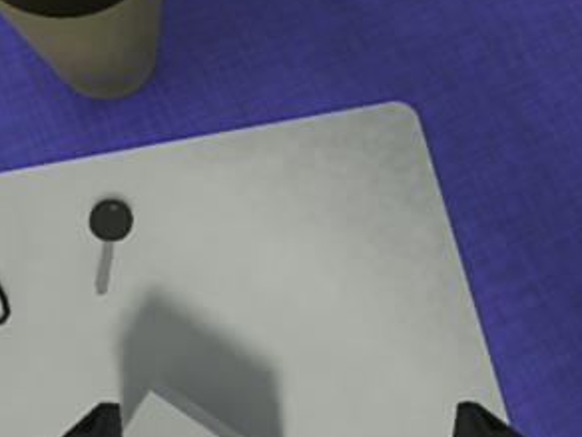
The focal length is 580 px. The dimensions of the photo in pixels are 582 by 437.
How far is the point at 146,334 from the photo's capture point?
0.315 metres

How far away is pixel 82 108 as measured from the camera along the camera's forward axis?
0.335m

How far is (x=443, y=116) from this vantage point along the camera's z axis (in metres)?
0.369

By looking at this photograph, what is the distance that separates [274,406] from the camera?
0.318 meters

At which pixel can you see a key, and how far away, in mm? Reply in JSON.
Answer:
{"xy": [108, 234], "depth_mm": 318}

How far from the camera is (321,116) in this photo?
35.5cm

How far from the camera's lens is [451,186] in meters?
0.361

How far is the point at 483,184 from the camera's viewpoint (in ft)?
1.195
